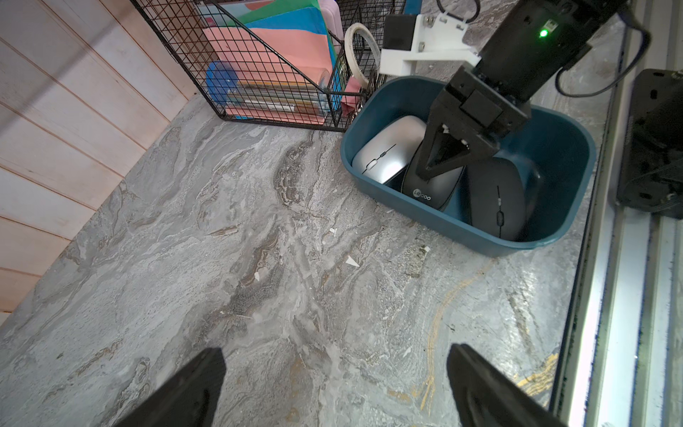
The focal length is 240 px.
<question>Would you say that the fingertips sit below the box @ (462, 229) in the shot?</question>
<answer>yes</answer>
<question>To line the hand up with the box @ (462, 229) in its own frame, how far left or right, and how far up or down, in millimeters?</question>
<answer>right: 125 millimeters; down: 28 millimeters</answer>
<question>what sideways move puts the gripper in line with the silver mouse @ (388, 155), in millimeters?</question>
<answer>right: 66 millimeters</answer>
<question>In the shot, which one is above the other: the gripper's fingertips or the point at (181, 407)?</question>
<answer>the gripper's fingertips</answer>
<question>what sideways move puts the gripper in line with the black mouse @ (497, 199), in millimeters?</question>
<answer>right: 184 millimeters</answer>
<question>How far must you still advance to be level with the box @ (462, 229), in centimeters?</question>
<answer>roughly 14.4 centimeters</answer>
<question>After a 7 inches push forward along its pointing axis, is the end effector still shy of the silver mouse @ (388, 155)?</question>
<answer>yes</answer>
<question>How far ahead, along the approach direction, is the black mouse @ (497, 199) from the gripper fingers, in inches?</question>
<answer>roughly 7.4 inches</answer>
